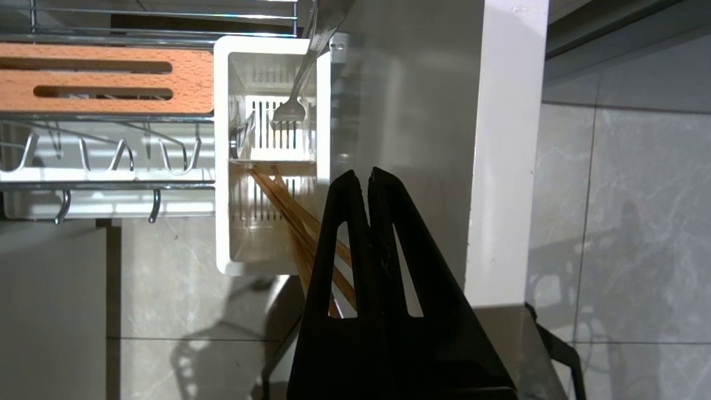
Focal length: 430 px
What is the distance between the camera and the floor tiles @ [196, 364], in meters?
0.836 m.

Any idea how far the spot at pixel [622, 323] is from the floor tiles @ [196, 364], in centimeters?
94.7 cm.

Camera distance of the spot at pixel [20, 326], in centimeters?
48.9 cm.

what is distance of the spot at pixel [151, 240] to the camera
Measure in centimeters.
82.9 cm.

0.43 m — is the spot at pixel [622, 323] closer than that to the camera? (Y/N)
N.

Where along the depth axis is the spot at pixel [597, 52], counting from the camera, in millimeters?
661 mm.

